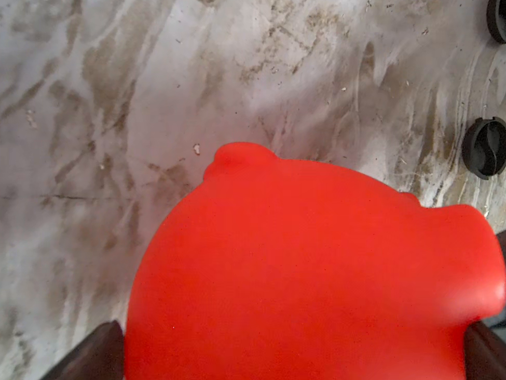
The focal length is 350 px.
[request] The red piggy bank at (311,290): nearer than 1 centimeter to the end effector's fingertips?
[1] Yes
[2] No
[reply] 2
